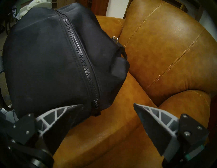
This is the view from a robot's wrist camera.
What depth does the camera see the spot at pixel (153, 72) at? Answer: around 41.1 cm
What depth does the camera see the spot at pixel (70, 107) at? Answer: around 8.8 cm
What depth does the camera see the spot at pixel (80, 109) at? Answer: around 11.5 cm
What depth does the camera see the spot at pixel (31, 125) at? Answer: around 4.5 cm
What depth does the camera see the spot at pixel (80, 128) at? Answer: around 25.4 cm
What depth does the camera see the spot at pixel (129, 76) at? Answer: around 45.6 cm
